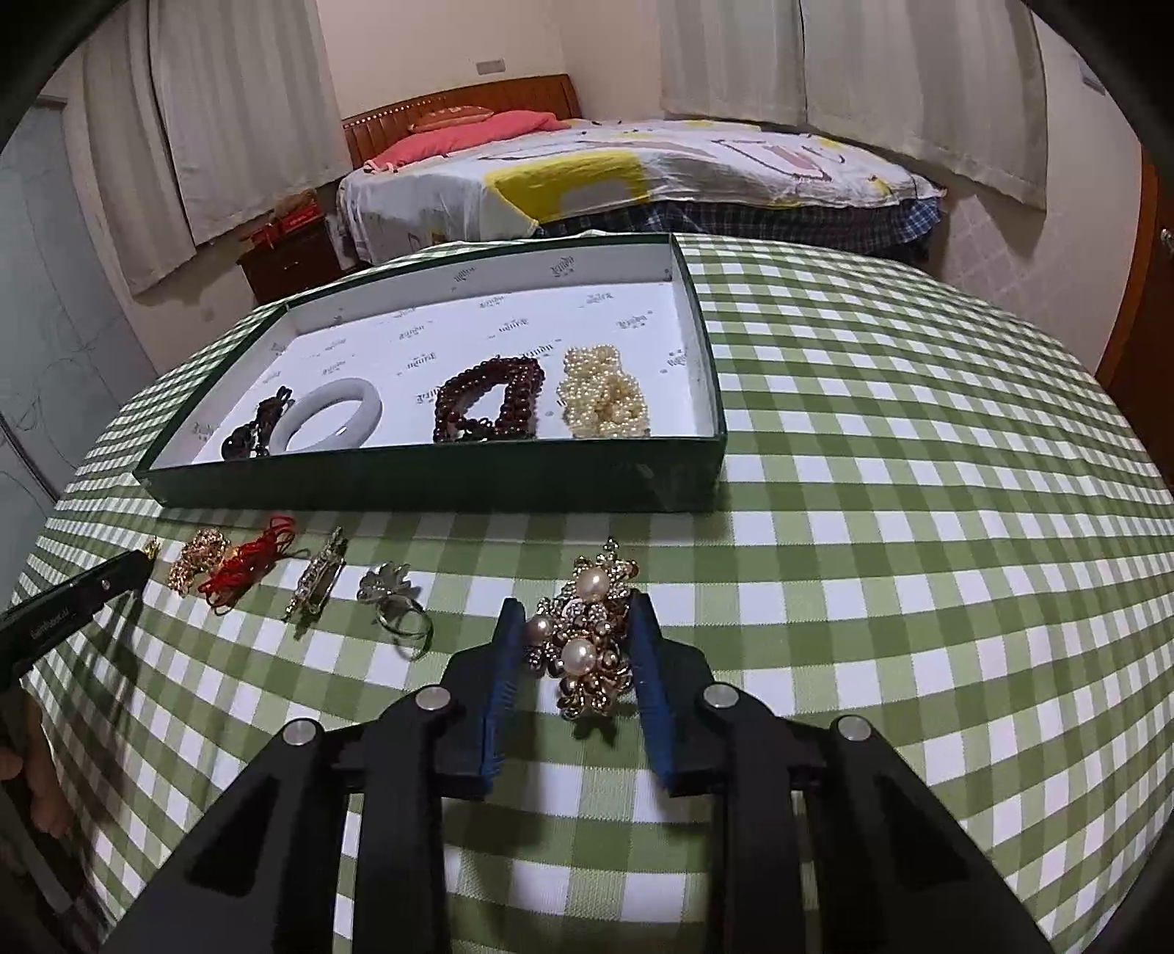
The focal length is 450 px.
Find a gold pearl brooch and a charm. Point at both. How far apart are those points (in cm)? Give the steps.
Gold pearl brooch: pixel (601, 398), depth ≈ 17.9 cm
Charm: pixel (577, 630), depth ≈ 12.2 cm
Difference in the image plane ≈ 7.8 cm
Depth difference = 17.9 - 12.2 = 5.7 cm
Straight-line distance = √(difference in the image plane² + depth difference²) = √(7.8² + 5.7²) = 9.7 cm
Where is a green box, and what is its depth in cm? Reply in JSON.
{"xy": [564, 289], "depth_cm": 29.2}
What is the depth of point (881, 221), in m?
0.78
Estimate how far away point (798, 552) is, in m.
0.14
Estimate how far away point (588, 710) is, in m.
0.11
